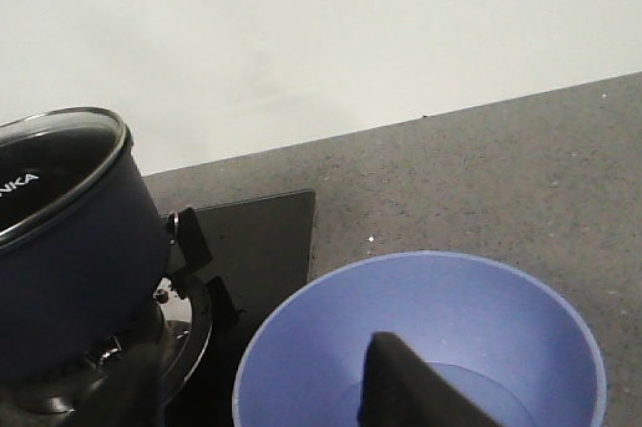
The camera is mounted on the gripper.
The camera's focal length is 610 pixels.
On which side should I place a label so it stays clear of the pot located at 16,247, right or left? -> right
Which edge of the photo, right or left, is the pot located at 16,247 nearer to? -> left
